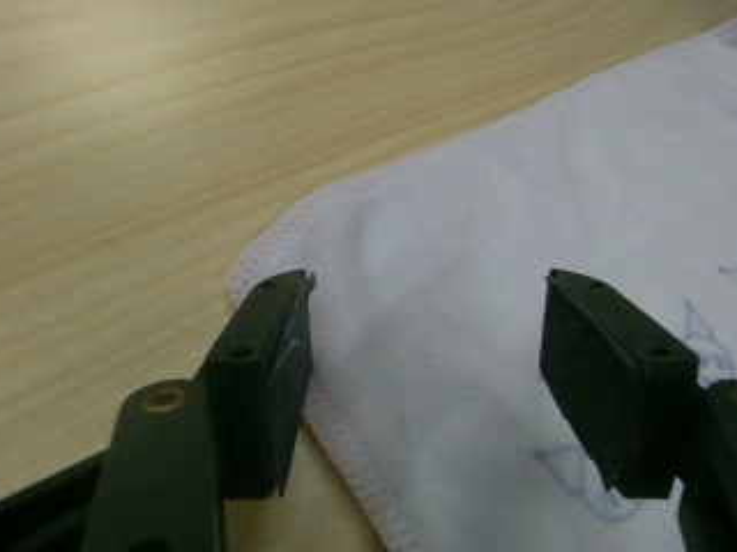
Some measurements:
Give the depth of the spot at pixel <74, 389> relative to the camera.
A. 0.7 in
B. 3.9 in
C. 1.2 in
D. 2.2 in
B
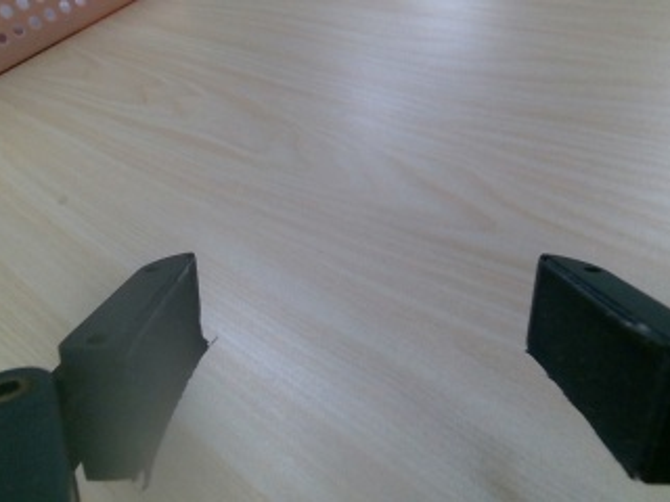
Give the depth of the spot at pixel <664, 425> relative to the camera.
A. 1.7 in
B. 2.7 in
B
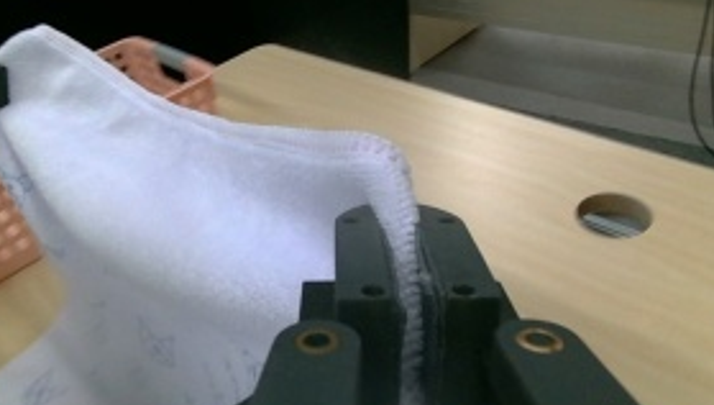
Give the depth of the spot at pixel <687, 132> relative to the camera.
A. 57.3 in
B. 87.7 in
A
